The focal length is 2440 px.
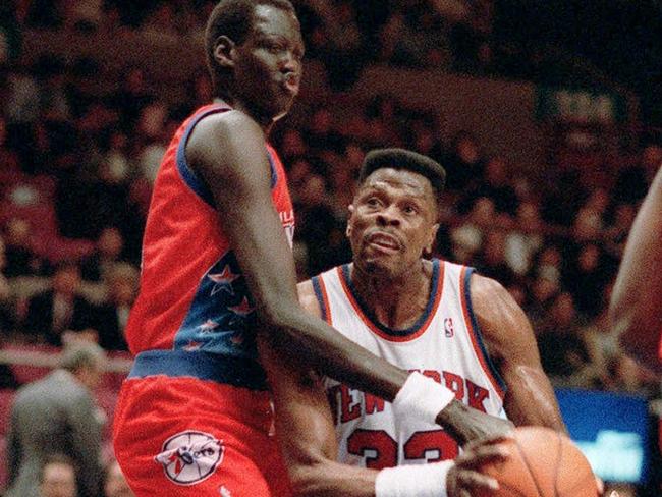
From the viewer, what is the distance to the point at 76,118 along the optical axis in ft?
75.7

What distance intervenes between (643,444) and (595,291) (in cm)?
557

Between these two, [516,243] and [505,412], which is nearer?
[505,412]

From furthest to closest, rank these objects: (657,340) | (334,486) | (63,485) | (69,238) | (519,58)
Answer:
(519,58) > (69,238) > (63,485) > (334,486) > (657,340)

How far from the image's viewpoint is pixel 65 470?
12.8m

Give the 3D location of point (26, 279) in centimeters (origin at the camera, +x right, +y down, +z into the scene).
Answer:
(-214, 22, 1720)

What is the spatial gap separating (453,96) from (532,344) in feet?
75.5

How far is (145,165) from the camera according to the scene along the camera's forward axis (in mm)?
21109

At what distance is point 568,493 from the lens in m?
5.71

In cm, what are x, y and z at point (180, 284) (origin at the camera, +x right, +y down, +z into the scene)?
(-39, 9, 633)

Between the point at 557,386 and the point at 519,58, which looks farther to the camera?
the point at 519,58

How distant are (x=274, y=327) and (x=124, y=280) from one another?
1087 centimetres

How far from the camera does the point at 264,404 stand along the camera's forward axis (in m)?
6.41

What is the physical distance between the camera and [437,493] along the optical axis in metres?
5.89

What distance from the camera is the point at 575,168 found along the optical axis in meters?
28.9

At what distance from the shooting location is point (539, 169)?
3028 centimetres

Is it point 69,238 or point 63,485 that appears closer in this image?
point 63,485

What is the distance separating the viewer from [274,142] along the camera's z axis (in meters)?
24.4

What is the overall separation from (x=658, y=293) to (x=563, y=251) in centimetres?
1948

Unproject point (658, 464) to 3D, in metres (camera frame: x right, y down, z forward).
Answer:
(2.21, 1.46, 16.48)

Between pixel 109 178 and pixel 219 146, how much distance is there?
13.7 metres

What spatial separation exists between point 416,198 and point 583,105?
24.1 m

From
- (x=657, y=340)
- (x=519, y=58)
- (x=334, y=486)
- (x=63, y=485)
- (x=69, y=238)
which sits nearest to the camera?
(x=657, y=340)
